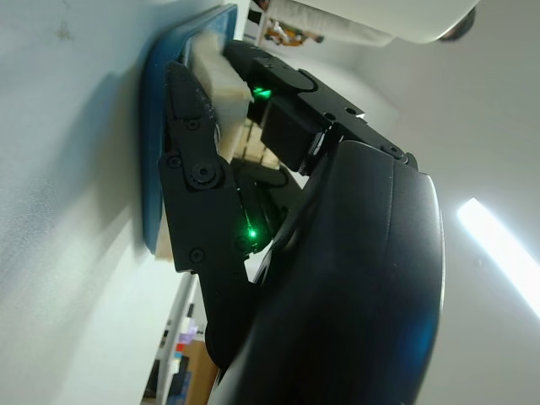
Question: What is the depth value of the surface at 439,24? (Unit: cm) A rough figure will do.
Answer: 16

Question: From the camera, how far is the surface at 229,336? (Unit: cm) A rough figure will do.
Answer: 7

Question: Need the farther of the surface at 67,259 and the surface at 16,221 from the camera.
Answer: surface at 67,259

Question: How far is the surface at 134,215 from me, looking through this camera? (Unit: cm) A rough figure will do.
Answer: 15

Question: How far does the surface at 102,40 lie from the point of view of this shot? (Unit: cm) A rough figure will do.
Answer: 8

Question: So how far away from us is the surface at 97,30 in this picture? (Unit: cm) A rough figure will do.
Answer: 7

